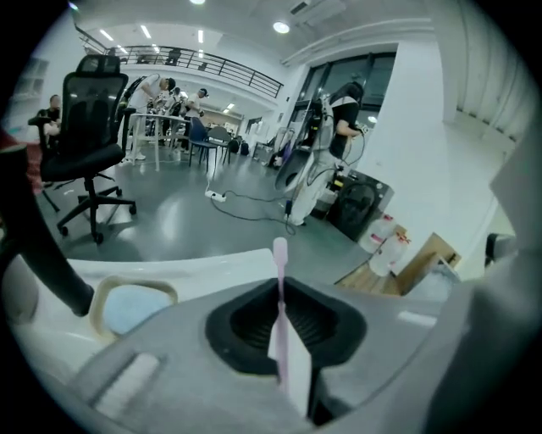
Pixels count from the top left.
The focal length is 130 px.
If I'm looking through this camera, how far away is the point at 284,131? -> ~4.037 m
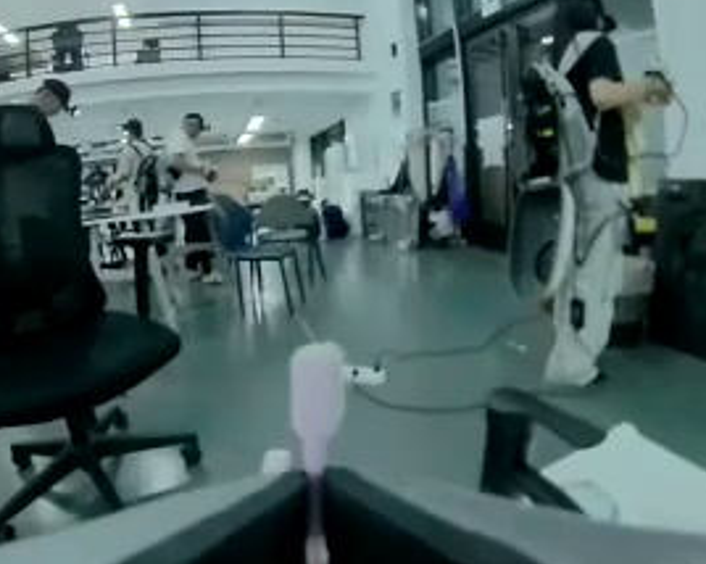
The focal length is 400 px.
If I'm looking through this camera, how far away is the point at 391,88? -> ~5.390 m
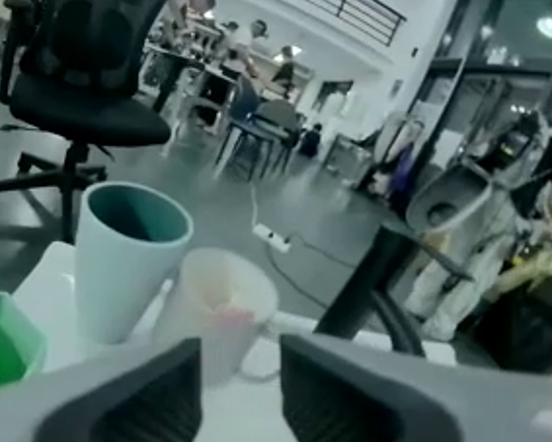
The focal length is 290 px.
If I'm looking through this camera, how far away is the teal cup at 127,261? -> ~0.175 m
